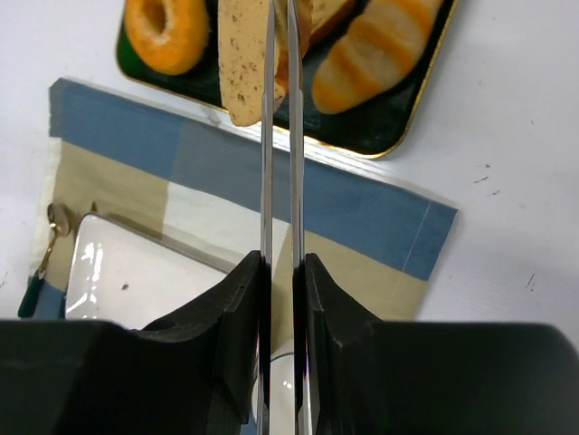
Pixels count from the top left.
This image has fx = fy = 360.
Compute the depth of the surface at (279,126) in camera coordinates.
0.319 meters.

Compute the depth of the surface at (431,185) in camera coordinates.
0.288 meters.

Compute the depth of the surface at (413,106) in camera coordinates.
0.268 meters.

